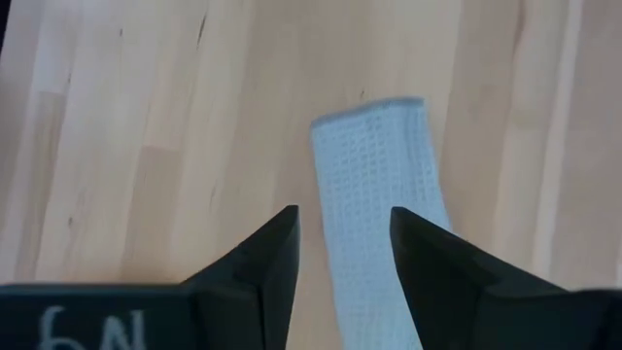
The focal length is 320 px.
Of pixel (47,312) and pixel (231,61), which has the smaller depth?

pixel (47,312)

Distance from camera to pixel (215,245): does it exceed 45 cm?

No

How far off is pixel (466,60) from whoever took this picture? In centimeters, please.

27

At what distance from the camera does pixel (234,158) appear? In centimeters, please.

29

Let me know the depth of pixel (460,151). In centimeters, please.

27

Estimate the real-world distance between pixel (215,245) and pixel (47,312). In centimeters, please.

26

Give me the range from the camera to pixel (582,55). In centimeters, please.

26

